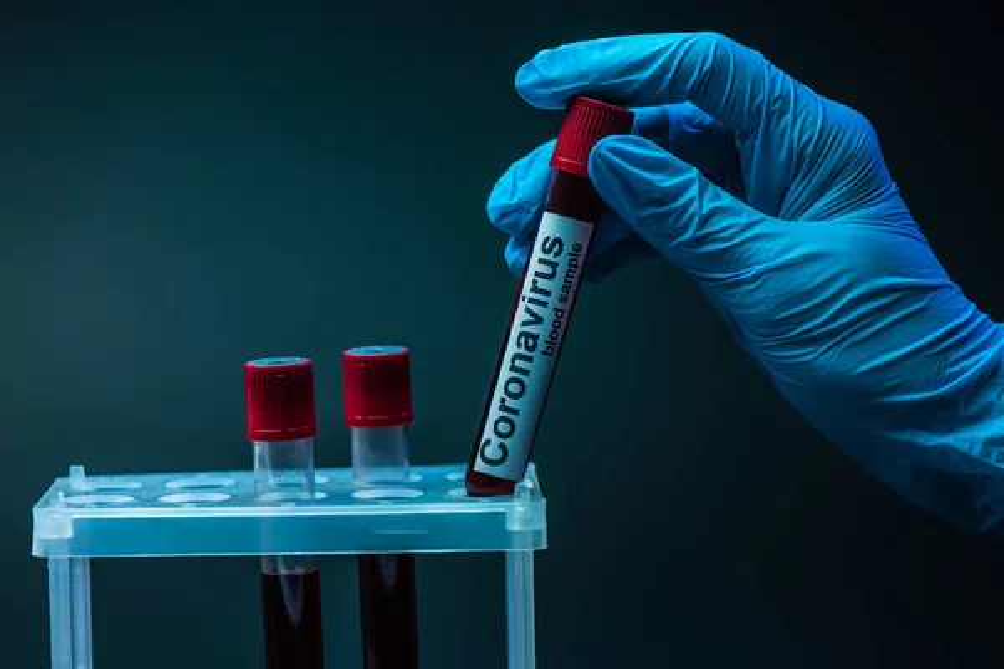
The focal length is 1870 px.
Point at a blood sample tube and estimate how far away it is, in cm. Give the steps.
Location: (542, 305)
Endpoints: (489, 492), (596, 101)
Size in the image = √((596 − 489)² + (492 − 101)²) = 405 px
Physical size ≈ 10.2 cm
Depth = focal length × physical size / size in the image = 1870 × 10.2 / 405 = 47.1 cm
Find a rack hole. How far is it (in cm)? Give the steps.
Location: (199, 484)
Endpoints: (164, 485), (233, 482)
Size in the image = √((233 − 164)² + (485 − 482)²) = 69 px
Physical size ≈ 1.8 cm
Depth = focal length × physical size / size in the image = 1870 × 1.8 / 69 = 48.8 cm
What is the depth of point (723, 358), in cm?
57.9
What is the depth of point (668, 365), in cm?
57.9
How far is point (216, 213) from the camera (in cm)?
56.8
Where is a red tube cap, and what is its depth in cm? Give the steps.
Location: (586, 132)
Endpoints: (553, 166), (614, 106)
Size in the image = √((614 − 553)² + (166 − 106)²) = 86 px
Physical size ≈ 2.2 cm
Depth = focal length × physical size / size in the image = 1870 × 2.2 / 86 = 47.8 cm
